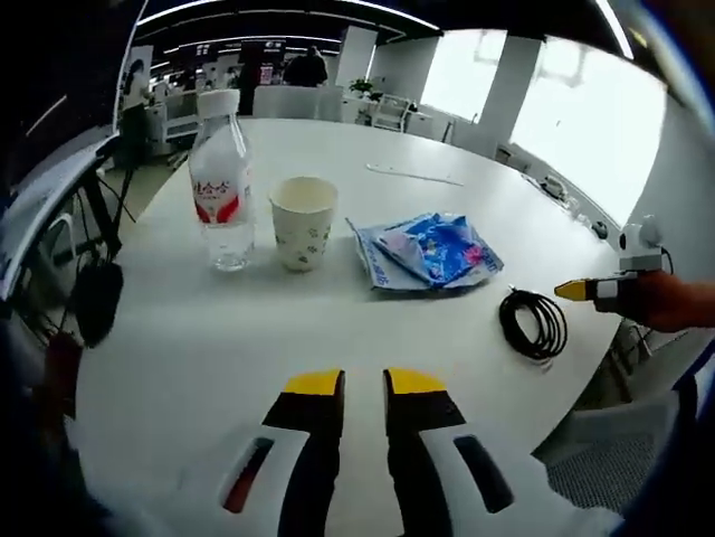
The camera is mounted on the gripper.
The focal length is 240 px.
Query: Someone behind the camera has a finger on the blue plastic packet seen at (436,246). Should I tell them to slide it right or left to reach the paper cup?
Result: left
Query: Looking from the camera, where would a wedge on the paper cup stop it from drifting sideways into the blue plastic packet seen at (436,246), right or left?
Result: right
